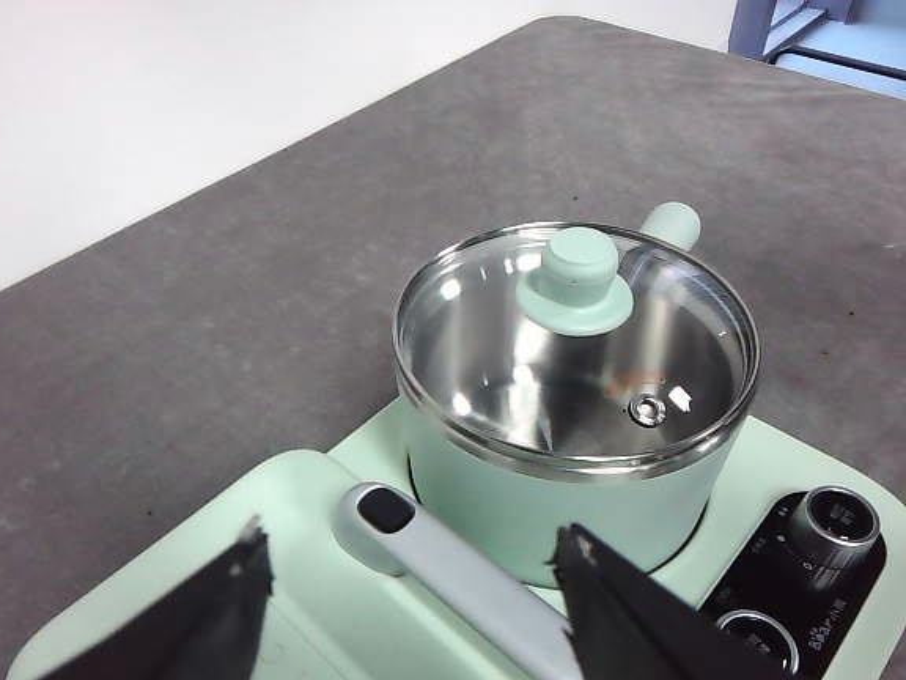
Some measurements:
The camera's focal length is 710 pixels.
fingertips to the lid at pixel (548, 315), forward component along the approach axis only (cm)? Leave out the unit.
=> 18.4
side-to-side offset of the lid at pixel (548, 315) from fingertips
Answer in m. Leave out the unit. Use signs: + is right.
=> 0.055
